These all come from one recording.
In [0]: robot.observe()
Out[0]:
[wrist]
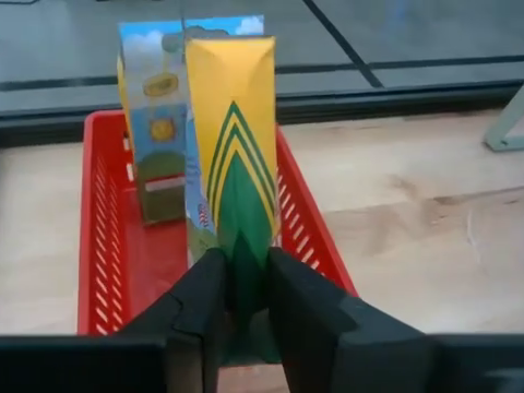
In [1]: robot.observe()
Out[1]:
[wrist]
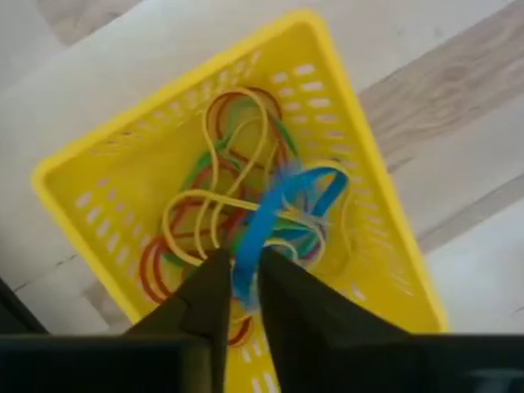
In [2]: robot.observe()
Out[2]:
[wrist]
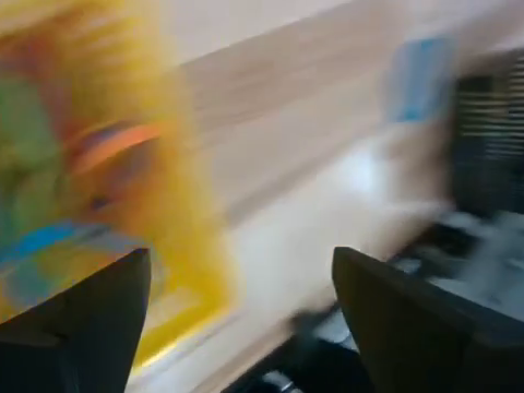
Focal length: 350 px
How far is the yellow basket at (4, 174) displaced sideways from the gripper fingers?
left: 0.097 m
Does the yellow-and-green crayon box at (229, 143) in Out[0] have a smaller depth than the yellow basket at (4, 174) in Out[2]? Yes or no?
yes
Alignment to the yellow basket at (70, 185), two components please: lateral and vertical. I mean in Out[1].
left: 0.065 m, then up: 0.015 m
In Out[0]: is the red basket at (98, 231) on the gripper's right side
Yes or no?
no
